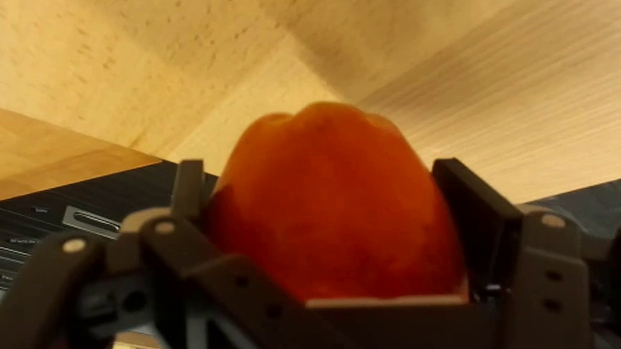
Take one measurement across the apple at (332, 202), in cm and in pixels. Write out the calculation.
Real size ≈ 6.1 cm
Edge pixels: (208, 206), (443, 199)
Apparent size = √((443 − 208)² + (206 − 199)²) = 235 px
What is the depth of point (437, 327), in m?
0.09
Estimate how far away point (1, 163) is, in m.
0.80
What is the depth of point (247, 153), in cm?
13.6
